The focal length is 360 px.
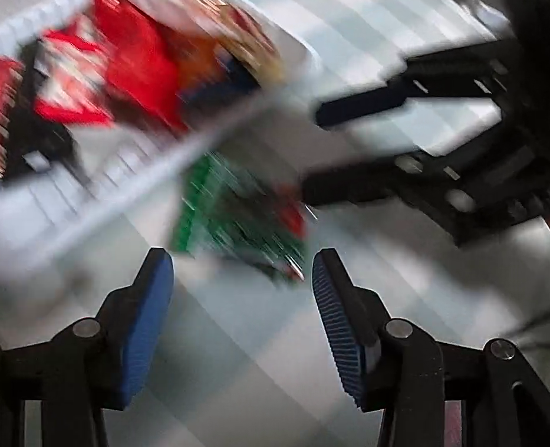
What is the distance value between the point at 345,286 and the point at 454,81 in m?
0.143

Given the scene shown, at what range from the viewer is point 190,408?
0.590ft

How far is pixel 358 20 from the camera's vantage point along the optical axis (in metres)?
0.405

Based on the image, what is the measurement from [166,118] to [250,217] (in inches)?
3.73

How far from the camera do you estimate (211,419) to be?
17.7 centimetres

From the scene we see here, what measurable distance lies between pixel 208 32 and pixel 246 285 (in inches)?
7.50

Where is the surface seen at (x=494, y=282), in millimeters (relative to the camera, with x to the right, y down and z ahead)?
(215, 66, 306)

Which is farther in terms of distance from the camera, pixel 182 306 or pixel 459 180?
pixel 182 306

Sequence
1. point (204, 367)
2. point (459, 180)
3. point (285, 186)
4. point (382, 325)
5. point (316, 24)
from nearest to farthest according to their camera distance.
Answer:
point (382, 325) → point (459, 180) → point (204, 367) → point (285, 186) → point (316, 24)

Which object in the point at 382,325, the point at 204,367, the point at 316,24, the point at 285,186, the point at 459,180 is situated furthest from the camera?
the point at 316,24

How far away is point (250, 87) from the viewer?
0.272 m

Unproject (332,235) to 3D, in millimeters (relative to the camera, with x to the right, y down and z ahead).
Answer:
(43, 9, 266)

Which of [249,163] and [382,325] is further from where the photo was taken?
[249,163]

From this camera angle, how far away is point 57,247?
201 millimetres

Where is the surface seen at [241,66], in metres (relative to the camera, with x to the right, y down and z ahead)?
(-0.025, -0.122, 0.262)

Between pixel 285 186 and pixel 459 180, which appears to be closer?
pixel 459 180

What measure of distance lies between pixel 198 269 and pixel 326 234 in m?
0.097

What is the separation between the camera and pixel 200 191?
243 millimetres

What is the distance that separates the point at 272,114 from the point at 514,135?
218 millimetres

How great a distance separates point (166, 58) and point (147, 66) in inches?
0.82

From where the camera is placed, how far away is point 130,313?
0.279 ft

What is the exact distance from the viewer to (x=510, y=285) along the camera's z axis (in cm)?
31.1

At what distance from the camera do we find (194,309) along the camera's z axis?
209 millimetres
